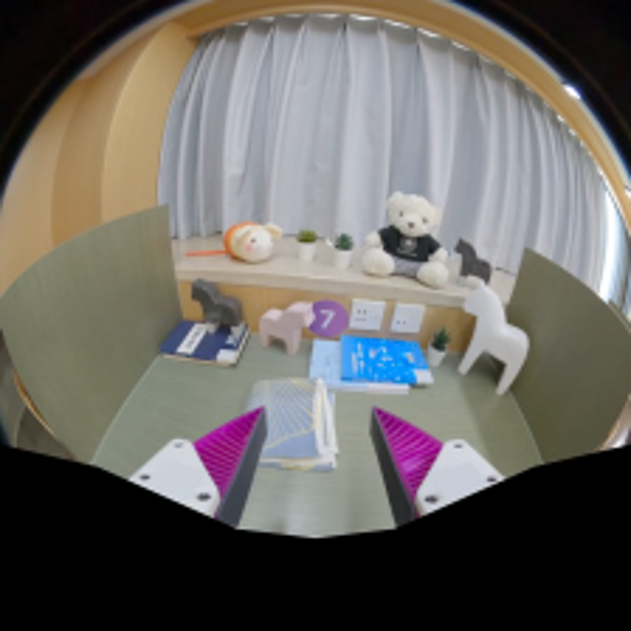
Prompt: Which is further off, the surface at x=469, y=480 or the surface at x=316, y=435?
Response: surface at x=316, y=435

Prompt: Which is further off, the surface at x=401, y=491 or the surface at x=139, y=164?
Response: surface at x=139, y=164

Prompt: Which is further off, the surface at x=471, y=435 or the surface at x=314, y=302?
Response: surface at x=314, y=302

